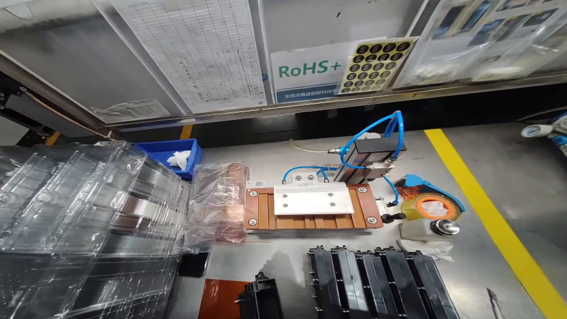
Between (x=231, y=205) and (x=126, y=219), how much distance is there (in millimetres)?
252

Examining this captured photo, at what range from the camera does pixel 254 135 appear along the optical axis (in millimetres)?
1784

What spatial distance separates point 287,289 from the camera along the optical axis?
395mm

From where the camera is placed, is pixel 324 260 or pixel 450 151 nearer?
pixel 324 260

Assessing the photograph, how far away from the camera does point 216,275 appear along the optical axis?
412mm

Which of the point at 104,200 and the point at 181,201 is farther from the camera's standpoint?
the point at 181,201

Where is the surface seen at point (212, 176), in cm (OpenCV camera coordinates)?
(-22.2, 6.7, 56.8)

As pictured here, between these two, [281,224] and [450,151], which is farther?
[450,151]

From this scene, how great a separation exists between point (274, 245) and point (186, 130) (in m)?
1.692

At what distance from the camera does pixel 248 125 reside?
68.81 inches

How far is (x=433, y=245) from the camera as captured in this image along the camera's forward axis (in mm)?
452

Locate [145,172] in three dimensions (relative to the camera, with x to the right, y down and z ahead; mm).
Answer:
(-317, 38, 404)

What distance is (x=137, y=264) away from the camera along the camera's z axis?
0.305 metres

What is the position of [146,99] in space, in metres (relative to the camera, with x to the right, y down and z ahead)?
(-0.350, -0.203, 0.482)

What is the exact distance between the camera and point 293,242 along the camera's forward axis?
476mm

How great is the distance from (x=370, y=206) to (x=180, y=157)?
0.558 m

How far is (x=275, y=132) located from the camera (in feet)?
5.999

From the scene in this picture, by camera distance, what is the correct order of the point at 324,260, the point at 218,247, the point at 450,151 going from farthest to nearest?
the point at 450,151
the point at 218,247
the point at 324,260

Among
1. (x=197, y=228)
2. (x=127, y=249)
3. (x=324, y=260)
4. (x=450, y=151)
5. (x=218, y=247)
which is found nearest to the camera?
(x=127, y=249)

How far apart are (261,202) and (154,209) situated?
246mm

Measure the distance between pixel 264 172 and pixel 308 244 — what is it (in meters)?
0.305

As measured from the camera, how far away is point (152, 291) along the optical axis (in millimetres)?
324

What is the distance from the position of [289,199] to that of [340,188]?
0.122 m
